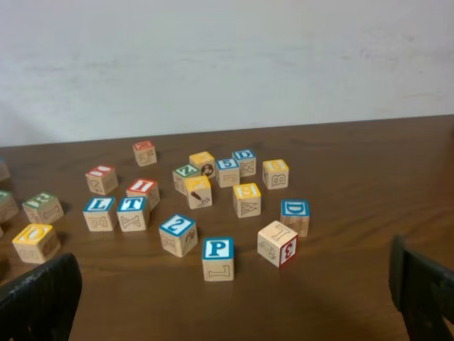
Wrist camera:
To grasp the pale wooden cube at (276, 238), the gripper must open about 4.3 centimeters.
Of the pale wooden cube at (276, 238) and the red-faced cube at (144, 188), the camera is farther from the red-faced cube.
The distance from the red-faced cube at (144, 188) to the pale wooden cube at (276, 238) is 18.8 centimeters.
